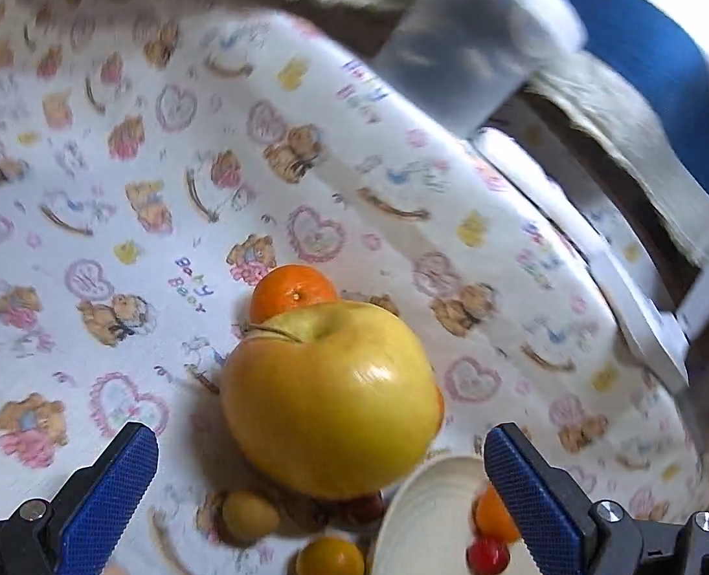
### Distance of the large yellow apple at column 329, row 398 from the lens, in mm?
126 mm

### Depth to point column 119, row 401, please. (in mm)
143 mm

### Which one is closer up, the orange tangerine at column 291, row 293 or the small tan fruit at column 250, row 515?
The small tan fruit

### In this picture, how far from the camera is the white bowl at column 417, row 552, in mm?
179 mm

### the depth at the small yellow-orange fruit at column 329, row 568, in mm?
128 mm

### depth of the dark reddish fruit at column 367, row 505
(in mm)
166 mm

